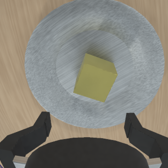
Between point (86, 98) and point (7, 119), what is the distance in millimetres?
183

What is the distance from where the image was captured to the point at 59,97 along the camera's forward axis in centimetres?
25.7

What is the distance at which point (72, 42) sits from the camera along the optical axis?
0.219 m

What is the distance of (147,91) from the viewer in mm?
234

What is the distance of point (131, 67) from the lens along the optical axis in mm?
232

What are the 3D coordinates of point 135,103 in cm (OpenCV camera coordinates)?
(8.7, 3.3, 24.7)

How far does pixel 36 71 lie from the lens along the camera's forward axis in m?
0.230

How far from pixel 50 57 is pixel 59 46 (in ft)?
0.071

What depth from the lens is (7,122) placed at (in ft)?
1.011

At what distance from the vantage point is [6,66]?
0.246 meters

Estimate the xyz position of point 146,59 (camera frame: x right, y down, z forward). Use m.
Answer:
(0.093, -0.037, 0.215)

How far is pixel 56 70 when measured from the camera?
241 mm
